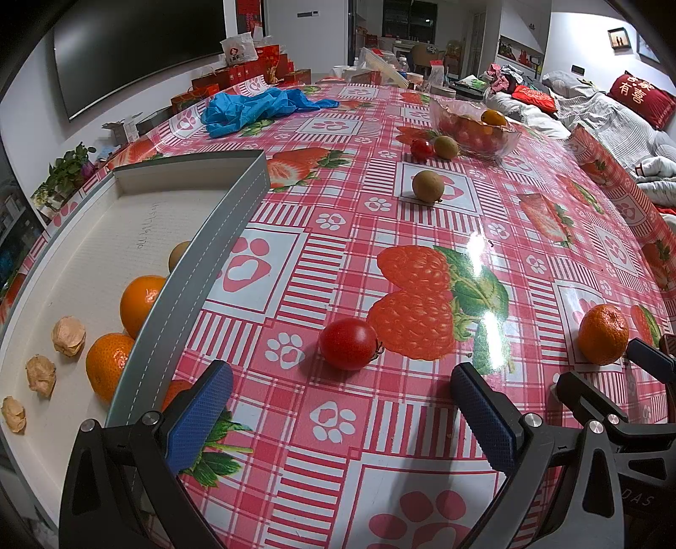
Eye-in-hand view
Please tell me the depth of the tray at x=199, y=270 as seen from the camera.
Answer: 0.123 m.
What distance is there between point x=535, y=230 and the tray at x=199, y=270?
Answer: 0.254 m.
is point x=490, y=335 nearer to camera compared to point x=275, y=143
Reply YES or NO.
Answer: YES.
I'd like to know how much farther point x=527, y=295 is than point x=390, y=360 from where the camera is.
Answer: 0.021 m.
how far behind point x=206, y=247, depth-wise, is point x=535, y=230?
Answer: 0.051 m.
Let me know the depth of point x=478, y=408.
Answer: 0.078 m.
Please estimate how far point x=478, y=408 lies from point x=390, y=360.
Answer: 0.048 m.
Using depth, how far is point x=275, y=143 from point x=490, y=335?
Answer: 0.279 m.
